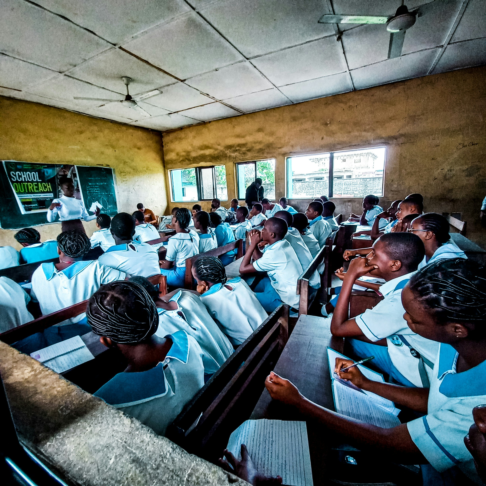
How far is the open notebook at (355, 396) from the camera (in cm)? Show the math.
Edge pixels: (327, 348), (398, 424)
Actual span ≈ 40.0 cm
Apparent span = √((398 - 327)² + (424 - 348)²) = 104 px
Focal length ≈ 240 px
Depth = focal length · actual span / apparent span = 240 · 40.0 / 104 = 92.3 cm
